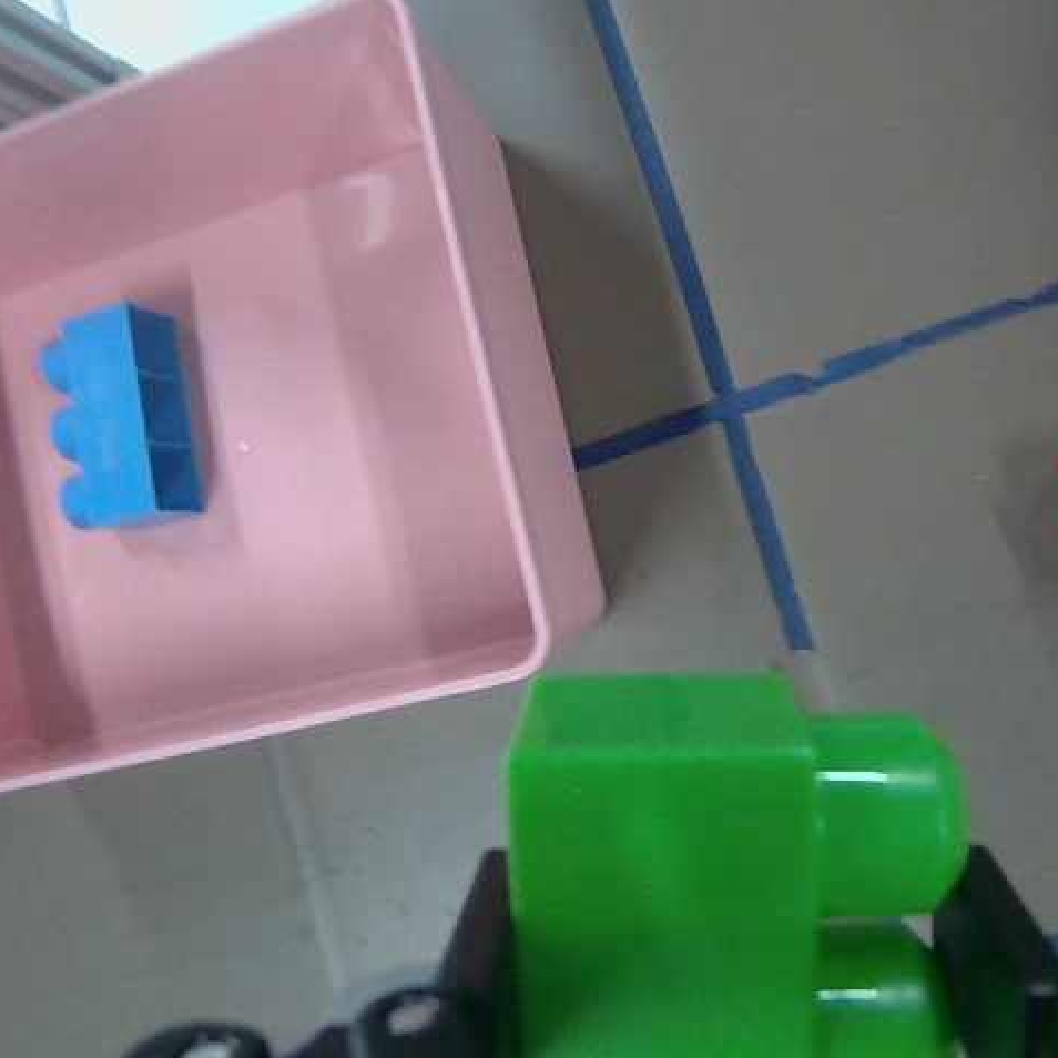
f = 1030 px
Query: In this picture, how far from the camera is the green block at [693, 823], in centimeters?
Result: 12.3 centimeters
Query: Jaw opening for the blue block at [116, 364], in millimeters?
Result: 59 millimeters
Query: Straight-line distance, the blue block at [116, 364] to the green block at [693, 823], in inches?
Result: 16.7 inches
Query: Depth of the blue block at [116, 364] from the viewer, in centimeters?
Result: 45.5 centimeters
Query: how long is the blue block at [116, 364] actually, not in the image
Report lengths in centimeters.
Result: 9.6 centimeters
